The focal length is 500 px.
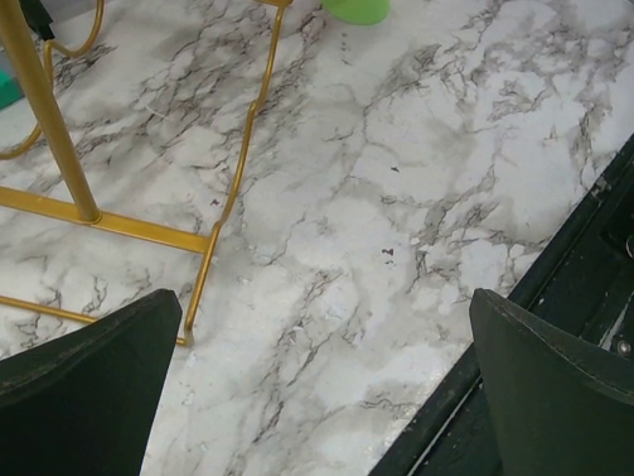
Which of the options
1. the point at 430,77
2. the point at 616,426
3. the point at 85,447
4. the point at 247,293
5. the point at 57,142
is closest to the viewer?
the point at 616,426

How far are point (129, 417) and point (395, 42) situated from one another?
45.9 cm

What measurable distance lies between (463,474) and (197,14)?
439 mm

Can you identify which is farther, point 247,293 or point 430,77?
point 430,77

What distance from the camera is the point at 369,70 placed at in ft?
1.533

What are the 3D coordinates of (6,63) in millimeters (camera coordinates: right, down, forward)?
(-228, -128, 374)

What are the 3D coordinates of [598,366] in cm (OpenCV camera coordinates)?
(4.9, 2.3, 8.3)

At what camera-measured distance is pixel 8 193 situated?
0.302 m

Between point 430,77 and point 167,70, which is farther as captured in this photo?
point 430,77

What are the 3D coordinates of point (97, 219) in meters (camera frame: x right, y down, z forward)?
(-0.131, -0.011, 0.304)

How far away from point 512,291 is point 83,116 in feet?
1.196

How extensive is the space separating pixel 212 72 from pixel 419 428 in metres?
0.331

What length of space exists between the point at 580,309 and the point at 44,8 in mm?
515

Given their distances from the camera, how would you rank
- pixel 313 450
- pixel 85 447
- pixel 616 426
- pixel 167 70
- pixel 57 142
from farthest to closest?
pixel 167 70
pixel 313 450
pixel 57 142
pixel 85 447
pixel 616 426

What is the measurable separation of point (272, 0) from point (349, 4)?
0.339 ft

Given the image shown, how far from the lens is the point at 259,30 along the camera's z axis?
1.518 feet

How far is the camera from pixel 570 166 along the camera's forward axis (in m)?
0.462

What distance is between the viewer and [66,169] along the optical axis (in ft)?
0.834

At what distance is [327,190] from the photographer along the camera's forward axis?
1.313ft

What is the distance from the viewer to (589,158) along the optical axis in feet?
1.545

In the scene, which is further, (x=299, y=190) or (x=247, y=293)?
(x=299, y=190)

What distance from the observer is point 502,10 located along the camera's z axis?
54.7 cm

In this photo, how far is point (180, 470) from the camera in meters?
0.297
